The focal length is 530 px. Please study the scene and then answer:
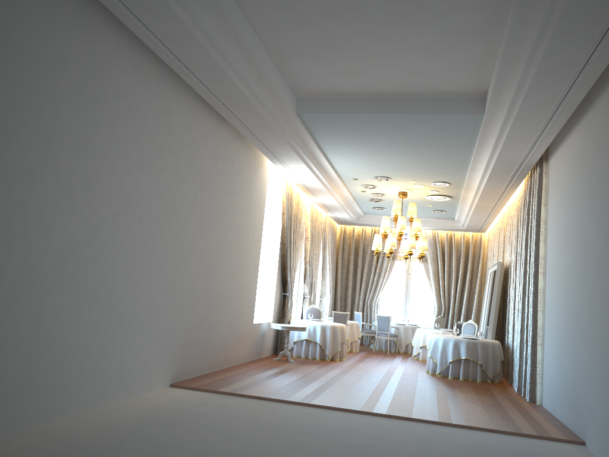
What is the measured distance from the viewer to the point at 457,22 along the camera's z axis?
19.2 feet

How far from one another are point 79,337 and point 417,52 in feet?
16.9

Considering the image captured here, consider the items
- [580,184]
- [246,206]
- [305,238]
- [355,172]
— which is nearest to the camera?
[580,184]

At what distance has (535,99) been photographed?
653 centimetres

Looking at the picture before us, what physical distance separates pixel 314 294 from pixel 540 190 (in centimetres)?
754

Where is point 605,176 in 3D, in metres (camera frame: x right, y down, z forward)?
(3.45, -0.60, 6.04)

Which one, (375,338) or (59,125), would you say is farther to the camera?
(375,338)

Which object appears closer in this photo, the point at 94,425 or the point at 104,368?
the point at 94,425

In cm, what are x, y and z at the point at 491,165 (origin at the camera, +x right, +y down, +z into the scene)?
(345, -116, 972)

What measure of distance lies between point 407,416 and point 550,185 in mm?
4764

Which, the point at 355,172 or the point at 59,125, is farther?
the point at 355,172

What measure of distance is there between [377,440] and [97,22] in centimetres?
526

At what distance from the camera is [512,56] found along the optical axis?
5.93 metres

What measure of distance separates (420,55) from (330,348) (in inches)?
295

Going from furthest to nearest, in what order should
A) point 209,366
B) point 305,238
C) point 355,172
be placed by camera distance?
point 305,238 > point 355,172 > point 209,366

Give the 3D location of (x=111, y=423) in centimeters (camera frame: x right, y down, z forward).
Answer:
(-193, 195, 527)

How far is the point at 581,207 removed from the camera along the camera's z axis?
274 inches

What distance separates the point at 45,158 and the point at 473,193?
9921mm

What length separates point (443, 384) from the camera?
32.7 feet

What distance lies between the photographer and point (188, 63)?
21.0 ft

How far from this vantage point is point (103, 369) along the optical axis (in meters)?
5.91

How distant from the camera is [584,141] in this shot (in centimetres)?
699

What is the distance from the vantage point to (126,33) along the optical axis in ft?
19.6
